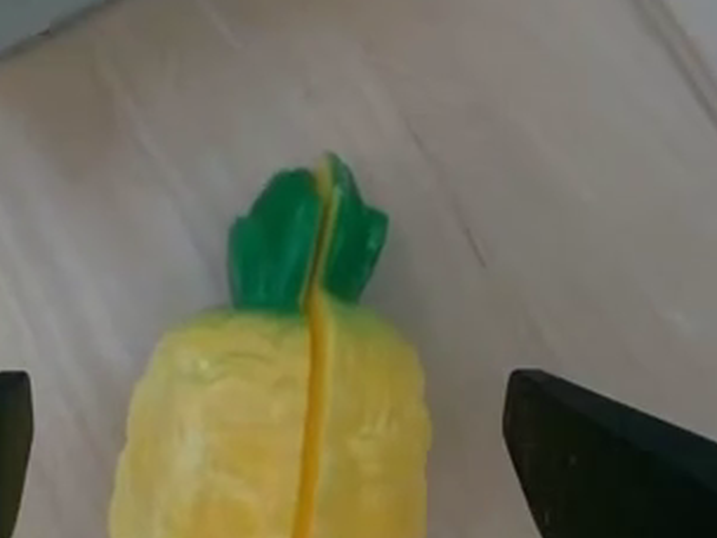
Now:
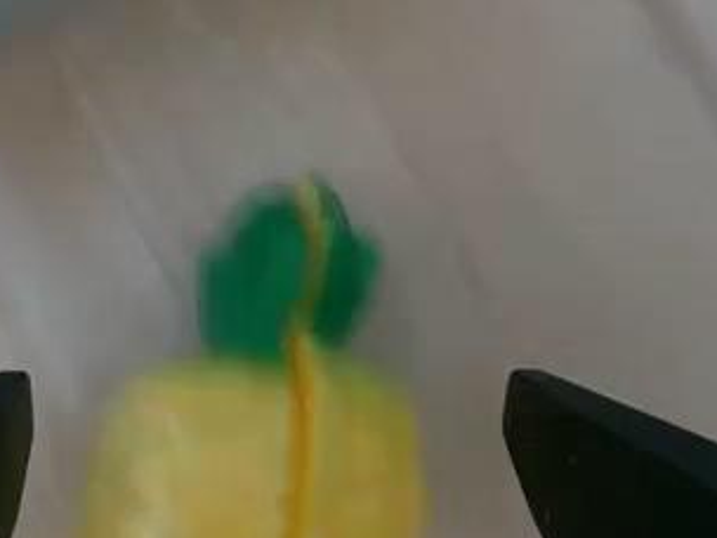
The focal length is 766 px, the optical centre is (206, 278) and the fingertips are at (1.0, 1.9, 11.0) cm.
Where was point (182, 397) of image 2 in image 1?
[213, 342]
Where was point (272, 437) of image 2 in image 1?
[292, 374]
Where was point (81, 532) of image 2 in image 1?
[130, 456]
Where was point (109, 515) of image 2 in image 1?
[153, 441]
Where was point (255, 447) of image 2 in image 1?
[277, 382]
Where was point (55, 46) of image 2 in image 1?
[94, 40]
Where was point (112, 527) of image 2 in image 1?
[155, 450]
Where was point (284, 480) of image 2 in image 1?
[302, 408]
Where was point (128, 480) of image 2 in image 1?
[167, 410]
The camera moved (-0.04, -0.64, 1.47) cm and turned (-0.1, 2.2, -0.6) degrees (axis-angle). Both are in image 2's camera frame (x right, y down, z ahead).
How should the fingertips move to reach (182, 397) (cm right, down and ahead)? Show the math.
Same point in image 1: (213, 342)
Lens distortion: small
With the camera's turn undone = (213, 342) rotated by (0.1, -2.2, 0.6) degrees = (183, 341)
Shift in y = 341 - 397 = -56 px
Pixels from centre = 341 - 278 = 63 px
Depth = (focal length · move down - pixels from centre · move ahead) / shift = (766 · (-0.64) - 63 · 1.47) / (-56) = (-490.24 - 92.61) / (-56) = -582.85 / (-56) = 10.4 cm
Right of the camera = (x - centre x) · depth / focal length = (182 - 206) · 10.4 / 766 = -0.3 cm
Down from the camera = (y - centre y) · depth / focal length = (397 - 278) · 10.4 / 766 = 1.6 cm
From the fingertips = (right, down, depth) - fingertips = (-0.3, 1.6, 10.4) - (1.0, 1.9, 11.0) = (-1.3, -0.3, -0.6) cm
Between the fingers? yes
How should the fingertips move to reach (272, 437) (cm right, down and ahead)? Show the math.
Same point in image 1: (292, 374)
Lens distortion: small
With the camera's turn undone = (292, 374) rotated by (0.1, -2.2, 0.6) degrees = (261, 373)
Shift in y = 373 - 437 = -64 px
Pixels from centre = 373 - 278 = 95 px
Depth = (focal length · move down - pixels from centre · move ahead) / shift = (766 · (-0.64) - 95 · 1.47) / (-64) = (-490.24 - 139.65) / (-64) = -629.89 / (-64) = 9.8 cm
Right of the camera = (x - centre x) · depth / focal length = (272 - 206) · 9.8 / 766 = 0.8 cm
Down from the camera = (y - centre y) · depth / focal length = (437 - 278) · 9.8 / 766 = 2.0 cm
From the fingertips = (right, down, depth) - fingertips = (0.8, 2.0, 9.8) - (1.0, 1.9, 11.0) = (-0.2, 0.1, -1.2) cm
Between the fingers? yes
